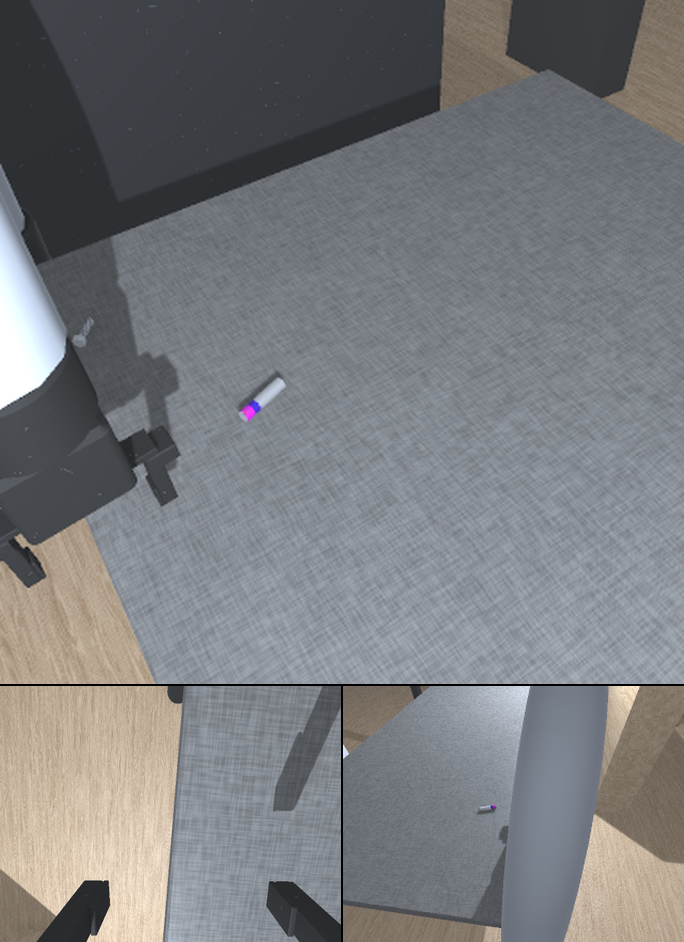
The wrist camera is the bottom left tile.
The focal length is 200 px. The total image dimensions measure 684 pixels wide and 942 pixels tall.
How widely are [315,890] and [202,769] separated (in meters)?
0.11

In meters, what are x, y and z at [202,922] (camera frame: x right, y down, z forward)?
(0.022, 0.075, 0.143)

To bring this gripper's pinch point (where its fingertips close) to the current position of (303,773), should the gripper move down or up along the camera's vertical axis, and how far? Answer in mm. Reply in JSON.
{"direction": "up", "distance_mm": 65}

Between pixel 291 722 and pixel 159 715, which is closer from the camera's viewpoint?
pixel 291 722

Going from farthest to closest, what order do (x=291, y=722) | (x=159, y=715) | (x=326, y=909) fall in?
1. (x=159, y=715)
2. (x=326, y=909)
3. (x=291, y=722)

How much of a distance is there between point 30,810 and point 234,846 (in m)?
1.05

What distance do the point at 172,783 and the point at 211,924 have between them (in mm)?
811

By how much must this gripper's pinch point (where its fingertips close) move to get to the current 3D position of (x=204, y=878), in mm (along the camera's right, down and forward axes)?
(14, 2, 31)

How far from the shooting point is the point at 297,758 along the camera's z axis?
0.12 m

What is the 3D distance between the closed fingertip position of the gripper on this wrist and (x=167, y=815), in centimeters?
84.8

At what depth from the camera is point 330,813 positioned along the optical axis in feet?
0.42

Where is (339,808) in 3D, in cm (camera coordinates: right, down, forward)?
(10.7, -0.4, 12.9)

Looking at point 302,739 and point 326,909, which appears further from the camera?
point 326,909

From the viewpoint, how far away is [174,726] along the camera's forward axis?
0.88 meters

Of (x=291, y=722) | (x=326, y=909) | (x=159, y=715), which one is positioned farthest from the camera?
(x=159, y=715)

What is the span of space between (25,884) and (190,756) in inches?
47.26

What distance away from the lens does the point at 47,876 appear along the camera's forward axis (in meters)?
1.00

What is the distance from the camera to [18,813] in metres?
0.93

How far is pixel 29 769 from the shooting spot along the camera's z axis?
896 millimetres

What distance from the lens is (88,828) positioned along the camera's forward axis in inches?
37.60

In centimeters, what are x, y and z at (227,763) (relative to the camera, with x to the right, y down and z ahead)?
(3.4, -3.0, 12.2)

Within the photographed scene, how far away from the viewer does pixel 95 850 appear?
0.98 m

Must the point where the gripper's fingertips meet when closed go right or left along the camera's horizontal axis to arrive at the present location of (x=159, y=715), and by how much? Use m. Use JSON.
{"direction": "left", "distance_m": 0.056}

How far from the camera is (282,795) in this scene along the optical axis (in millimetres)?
127

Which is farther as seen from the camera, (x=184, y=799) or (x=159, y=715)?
(x=159, y=715)

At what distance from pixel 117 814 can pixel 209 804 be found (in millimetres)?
862

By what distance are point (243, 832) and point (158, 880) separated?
3.104ft
